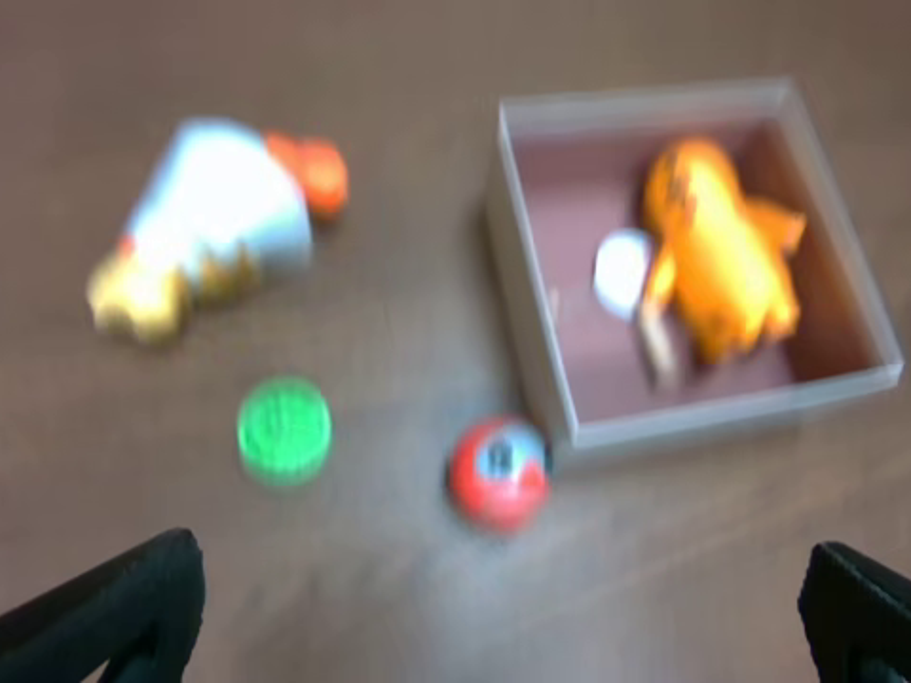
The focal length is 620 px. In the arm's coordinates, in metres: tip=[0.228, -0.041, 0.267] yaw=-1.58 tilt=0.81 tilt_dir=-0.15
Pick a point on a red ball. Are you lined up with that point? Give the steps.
Red ball: at (498, 473)
Where the gripper would land if lowered vertically: (432, 561)
Gap right in the picture ≈ 0.031 m
Gap up in the picture ≈ 0.044 m
Picture right, in the arm's axes = (cos(yaw), sin(yaw)) = (cos(-1.58), sin(-1.58)) = (-0.009, -1.000)
Picture up, in the arm's axes = (-sin(yaw), cos(yaw)) = (1.000, -0.009)
Move = gap right × picture right + gap up × picture up = 0.031 × (-0.009, -1.000) + 0.044 × (1.000, -0.009) = (0.044, -0.031) m
Goal = tip + move = (0.228, -0.041) + (0.044, -0.031) = (0.272, -0.072) m
Length of the move = √(0.044² + (-0.031)²) = 0.054 m
Lined up (within 0.02 m)? 0.054 ≥ 0.02, so no
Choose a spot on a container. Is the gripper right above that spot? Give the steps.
Container: at (564, 224)
Where the gripper would land if lowered vertically: (432, 561)
Gap right in the picture ≈ 0.083 m
Gap up in the picture ≈ 0.228 m
Picture right, in the arm's axes = (cos(yaw), sin(yaw)) = (cos(-1.58), sin(-1.58)) = (-0.009, -1.000)
Picture up, in the arm's axes = (-sin(yaw), cos(yaw)) = (1.000, -0.009)
Move = gap right × picture right + gap up × picture up = 0.083 × (-0.009, -1.000) + 0.228 × (1.000, -0.009) = (0.227, -0.085) m
Goal = tip + move = (0.228, -0.041) + (0.227, -0.085) = (0.455, -0.126) m
Length of the move = √(0.227² + (-0.085)²) = 0.242 m
Lined up (within 0.02 m)? 0.242 ≥ 0.02, so no
